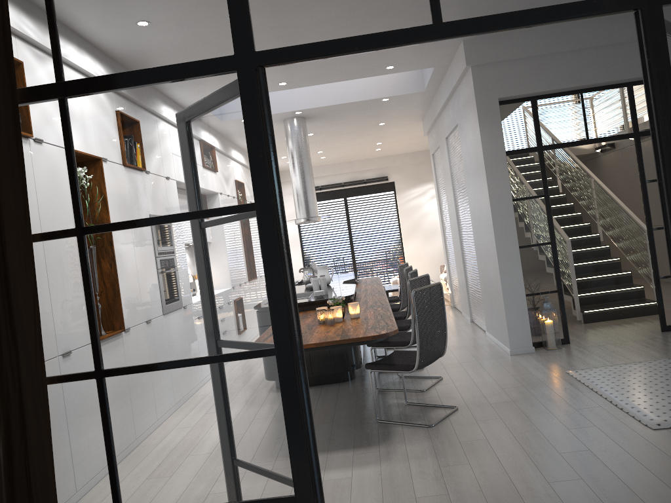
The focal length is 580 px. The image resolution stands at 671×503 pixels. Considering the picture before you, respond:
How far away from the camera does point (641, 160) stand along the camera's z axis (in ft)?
20.4

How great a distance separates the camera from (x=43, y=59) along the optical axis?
208 centimetres

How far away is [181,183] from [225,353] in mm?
619

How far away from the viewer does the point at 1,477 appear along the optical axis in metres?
1.69

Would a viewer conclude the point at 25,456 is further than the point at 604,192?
No

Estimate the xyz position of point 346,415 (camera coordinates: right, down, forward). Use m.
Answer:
(0.10, 1.49, 4.81)

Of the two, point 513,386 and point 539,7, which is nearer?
point 539,7

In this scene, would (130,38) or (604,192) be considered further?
(604,192)

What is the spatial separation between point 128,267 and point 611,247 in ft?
37.8

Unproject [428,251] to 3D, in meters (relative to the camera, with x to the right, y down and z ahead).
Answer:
(2.31, 0.39, 14.47)

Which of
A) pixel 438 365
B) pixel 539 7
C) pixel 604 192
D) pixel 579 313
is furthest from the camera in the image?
pixel 604 192

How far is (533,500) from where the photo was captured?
9.73 feet

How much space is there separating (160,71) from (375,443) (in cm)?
301

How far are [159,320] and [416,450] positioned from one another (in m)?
2.40

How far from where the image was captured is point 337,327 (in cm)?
442

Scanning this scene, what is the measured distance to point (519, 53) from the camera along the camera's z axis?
605cm

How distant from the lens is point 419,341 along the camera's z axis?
14.0 feet

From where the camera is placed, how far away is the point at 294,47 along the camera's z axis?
2.02m

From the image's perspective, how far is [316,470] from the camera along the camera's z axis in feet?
6.61

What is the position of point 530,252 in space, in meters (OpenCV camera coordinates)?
(2.11, 0.18, 6.29)

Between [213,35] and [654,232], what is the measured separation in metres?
5.72

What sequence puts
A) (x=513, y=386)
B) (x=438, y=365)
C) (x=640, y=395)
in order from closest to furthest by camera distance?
(x=640, y=395)
(x=513, y=386)
(x=438, y=365)

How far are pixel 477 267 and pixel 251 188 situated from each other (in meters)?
5.87
